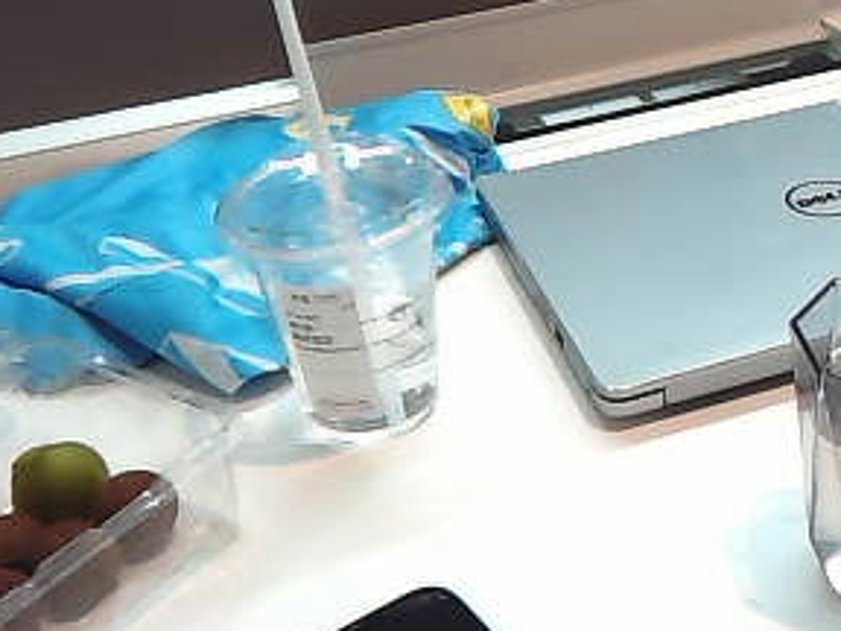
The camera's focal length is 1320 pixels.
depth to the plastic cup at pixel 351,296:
20.8in
